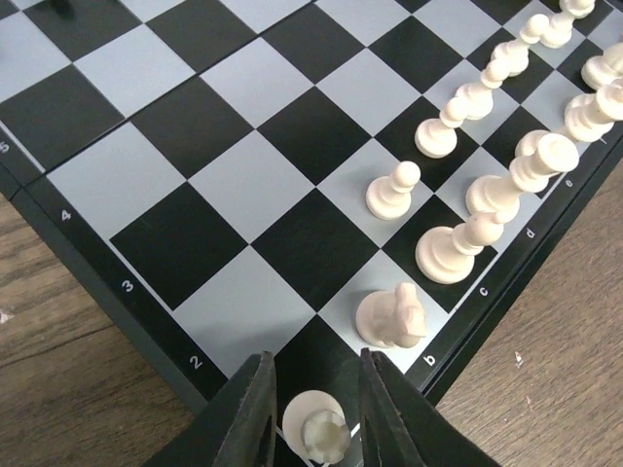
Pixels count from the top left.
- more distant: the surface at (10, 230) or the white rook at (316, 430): The surface at (10, 230).
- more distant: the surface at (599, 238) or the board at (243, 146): The surface at (599, 238).
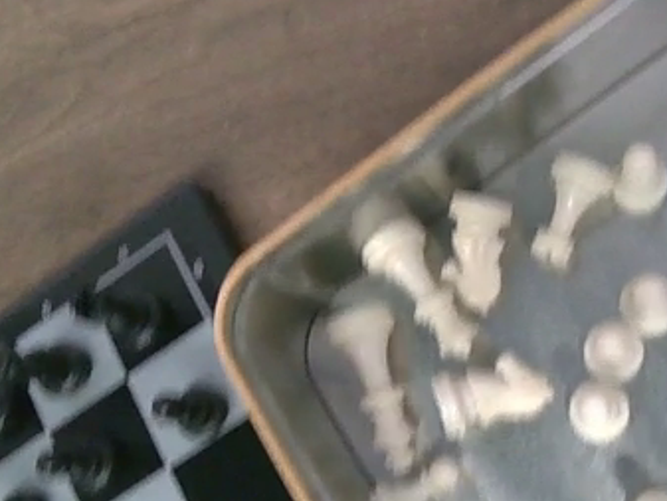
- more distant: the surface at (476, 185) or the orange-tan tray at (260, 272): The surface at (476, 185).
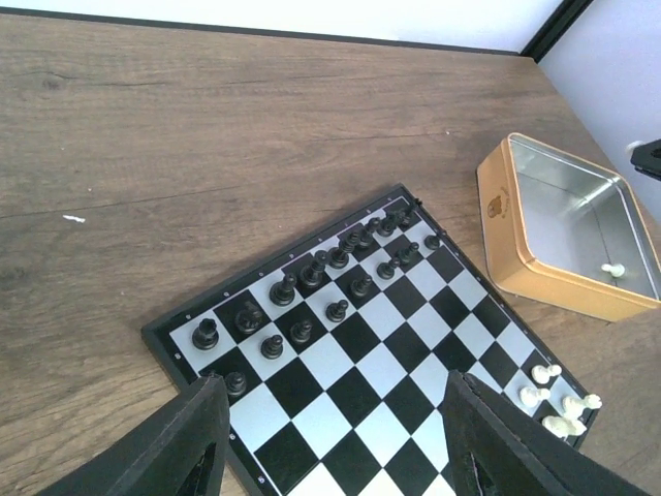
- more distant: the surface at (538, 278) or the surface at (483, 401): The surface at (538, 278).
